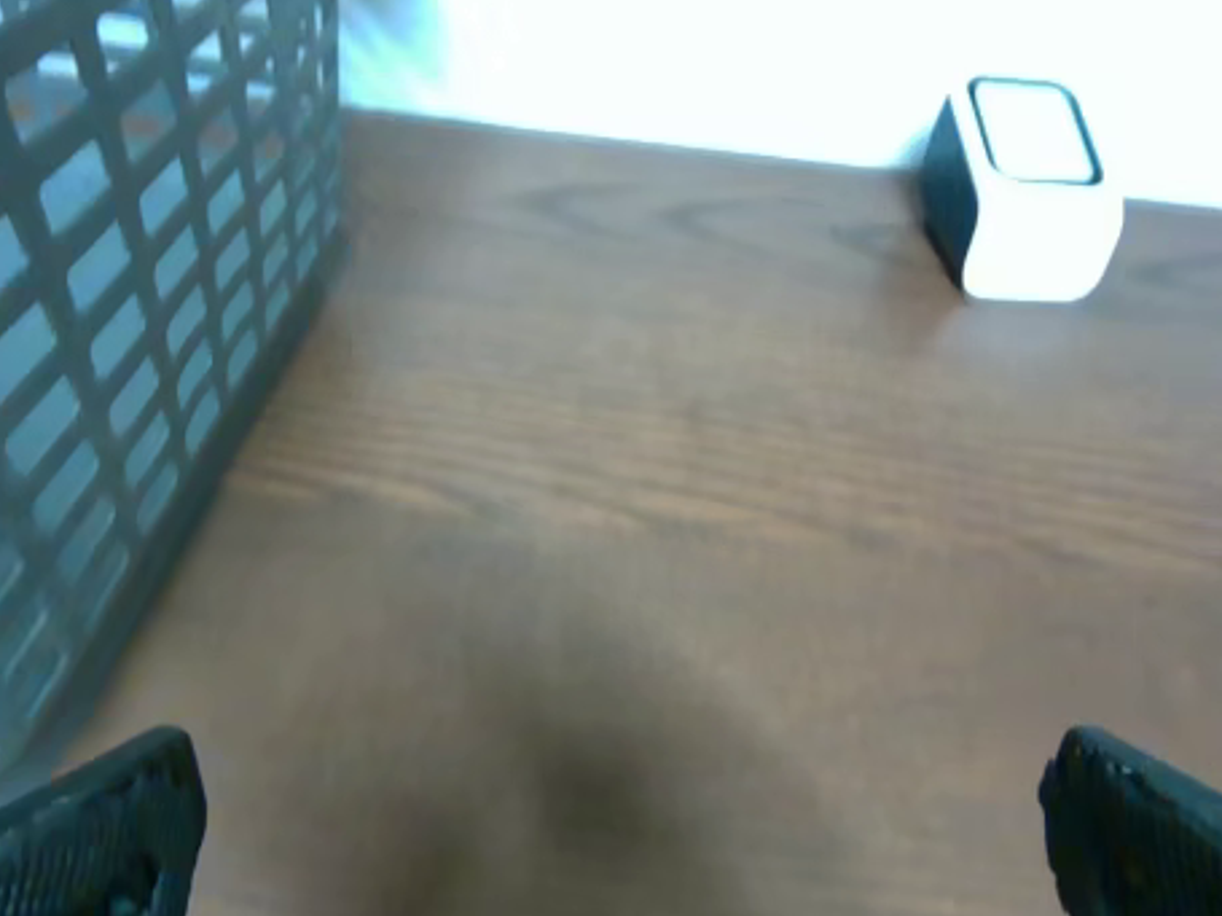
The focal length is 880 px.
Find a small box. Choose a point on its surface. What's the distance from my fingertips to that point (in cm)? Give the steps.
Where the fingertips would meet: pixel (608, 780), depth ≈ 9.5 cm
Small box: pixel (1019, 197), depth ≈ 47.9 cm
Forward = object depth − fingertip depth = 47.9 − 9.5 = 38.4 cm
Right of the fingertips ≈ 22.3 cm
Down from the fingertips ≈ -18.5 cm
Straight-line distance = √(forward² + right² + down²) = √(38.4² + 22.3² + (-18.5)²) = 48.1 cm
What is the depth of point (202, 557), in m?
0.336
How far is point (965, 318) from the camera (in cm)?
50.0
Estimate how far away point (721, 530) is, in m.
0.373
